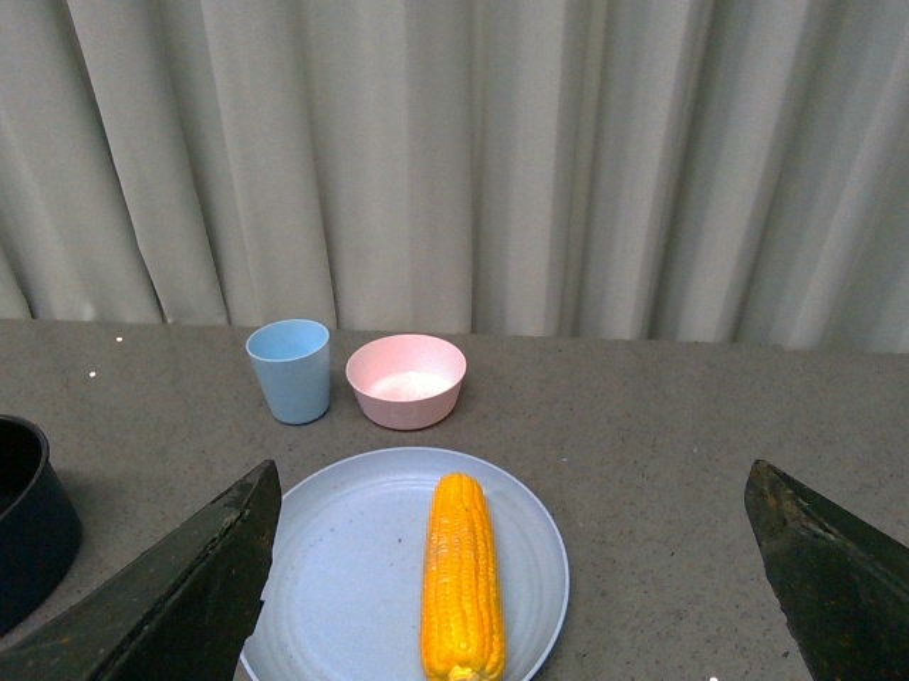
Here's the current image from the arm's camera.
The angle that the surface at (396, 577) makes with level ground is 2°.
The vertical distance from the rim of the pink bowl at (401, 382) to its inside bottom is 4.4 cm.
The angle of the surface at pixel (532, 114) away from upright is 1°.
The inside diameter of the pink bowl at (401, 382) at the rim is 10.9 cm.
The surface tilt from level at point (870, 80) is 88°.
